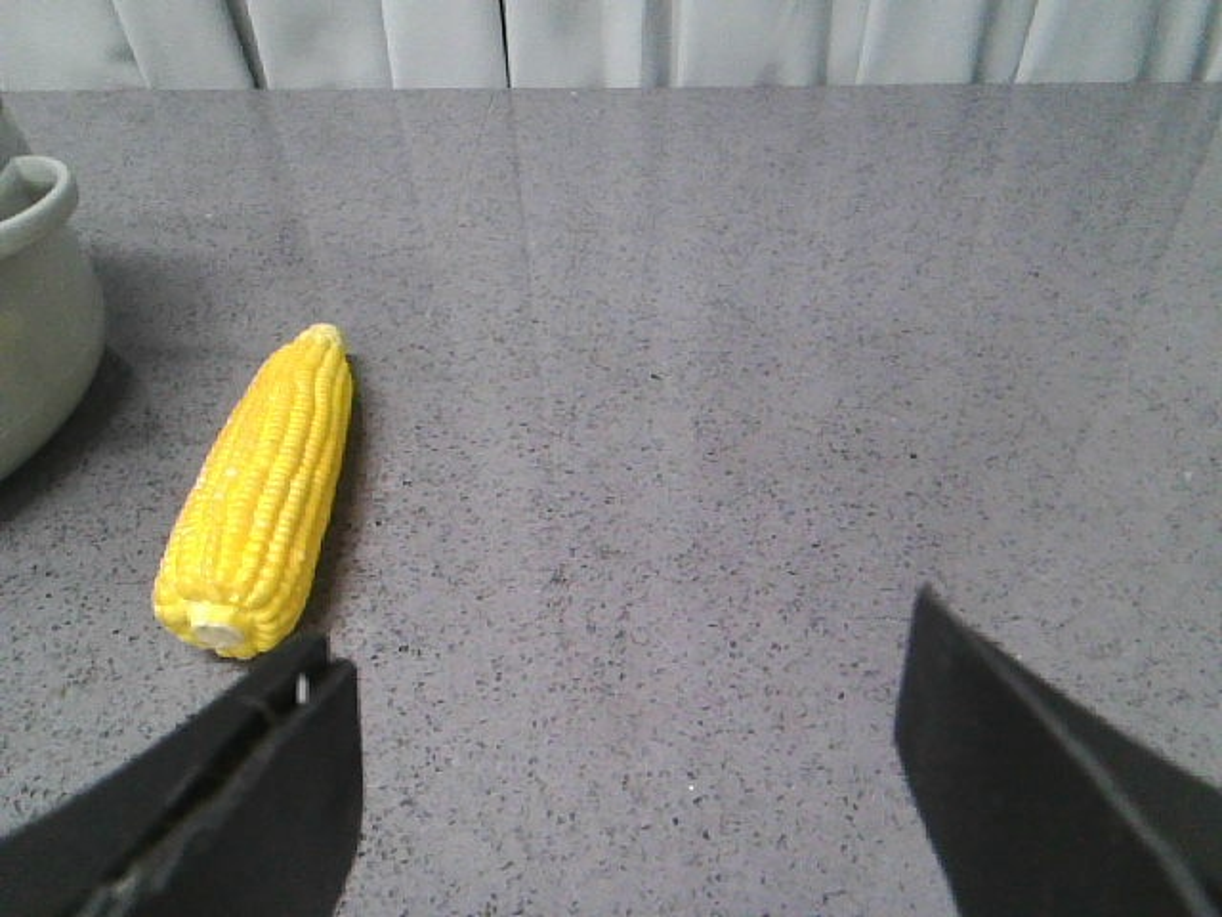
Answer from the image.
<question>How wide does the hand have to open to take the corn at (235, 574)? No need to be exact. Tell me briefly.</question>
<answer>From the image, the width of the corn at (235, 574) is estimated at 5cm.</answer>
